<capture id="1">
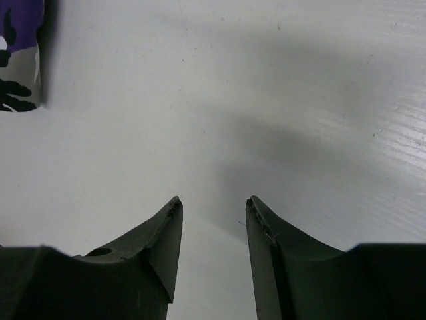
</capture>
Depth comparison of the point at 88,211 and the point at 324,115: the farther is the point at 88,211.
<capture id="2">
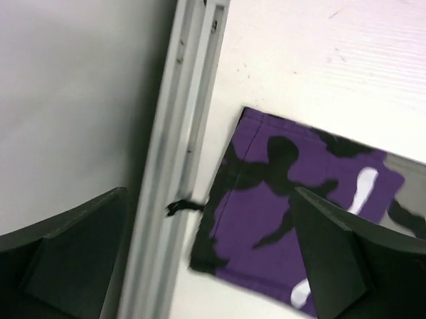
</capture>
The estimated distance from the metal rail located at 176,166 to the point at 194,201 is 44 millimeters.
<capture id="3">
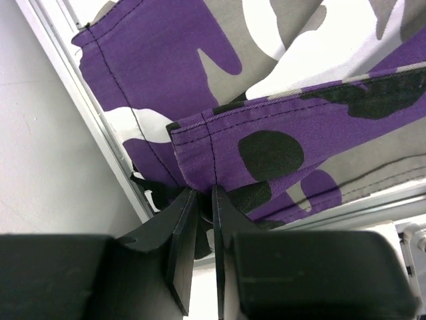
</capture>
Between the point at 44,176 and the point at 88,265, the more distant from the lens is the point at 44,176.
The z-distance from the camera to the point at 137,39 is 153 millimeters.
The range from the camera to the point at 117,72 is 161 millimeters.
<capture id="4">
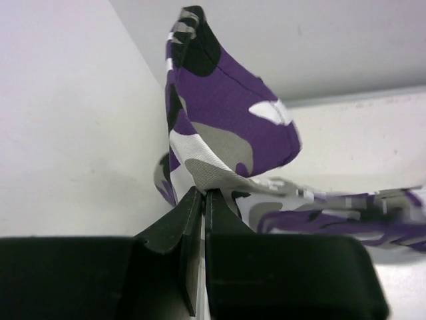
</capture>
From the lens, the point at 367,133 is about 641 millimeters away.
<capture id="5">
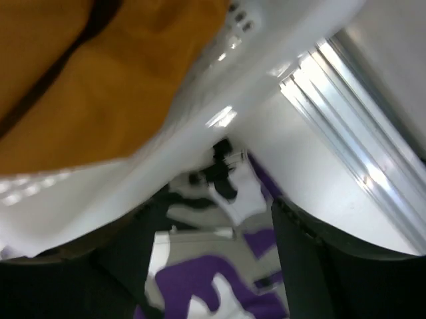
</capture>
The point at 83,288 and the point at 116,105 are 122 millimeters apart.
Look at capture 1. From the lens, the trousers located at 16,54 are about 261 millimeters away.
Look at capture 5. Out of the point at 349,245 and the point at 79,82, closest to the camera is the point at 349,245.
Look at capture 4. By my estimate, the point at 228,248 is 37 millimeters from the camera.
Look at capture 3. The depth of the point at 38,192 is 231 millimeters.
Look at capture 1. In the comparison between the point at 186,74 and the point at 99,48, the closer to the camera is the point at 186,74.
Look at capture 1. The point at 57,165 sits 319 millimeters from the camera.
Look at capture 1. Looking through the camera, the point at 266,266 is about 89 millimeters away.
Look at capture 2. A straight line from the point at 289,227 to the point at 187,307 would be 143 millimeters long.
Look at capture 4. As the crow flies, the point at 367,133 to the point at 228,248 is 725 millimeters.
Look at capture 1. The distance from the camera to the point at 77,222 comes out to 322 millimeters.
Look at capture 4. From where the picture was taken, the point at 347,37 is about 579 millimeters away.
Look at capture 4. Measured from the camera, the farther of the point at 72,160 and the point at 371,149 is the point at 371,149.
